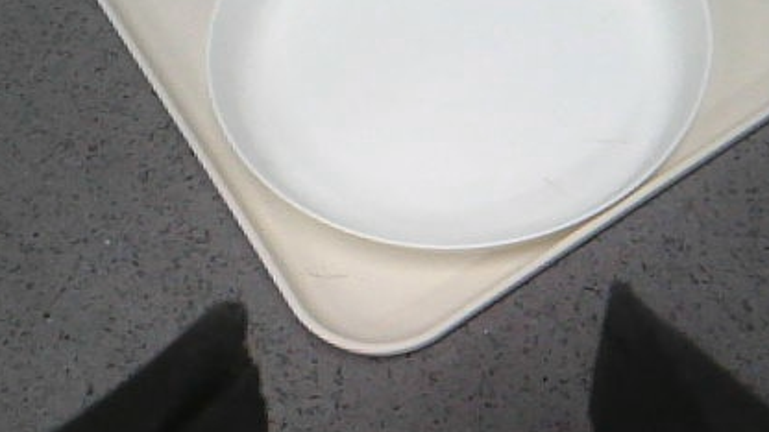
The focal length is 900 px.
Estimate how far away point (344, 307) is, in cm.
29.9
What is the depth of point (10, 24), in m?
0.38
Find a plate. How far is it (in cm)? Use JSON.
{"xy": [457, 47], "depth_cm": 35.2}
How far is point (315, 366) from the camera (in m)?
0.29
